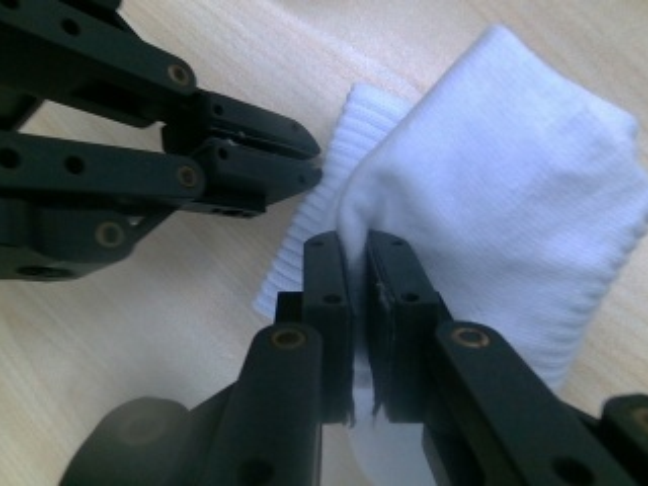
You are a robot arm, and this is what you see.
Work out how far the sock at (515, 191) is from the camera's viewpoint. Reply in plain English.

The sock at (515, 191) appears at a camera distance of 8.9 centimetres.

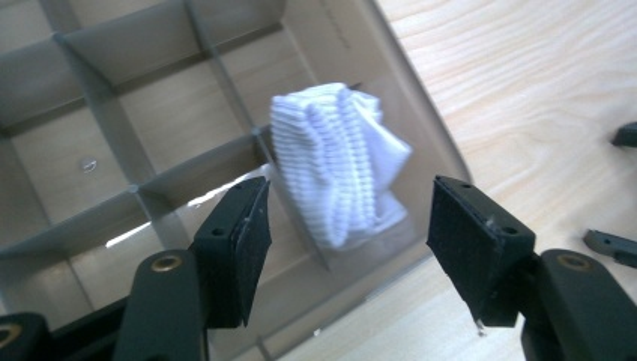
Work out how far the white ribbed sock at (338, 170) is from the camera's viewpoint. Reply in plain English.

The white ribbed sock at (338, 170) appears at a camera distance of 14.2 centimetres.

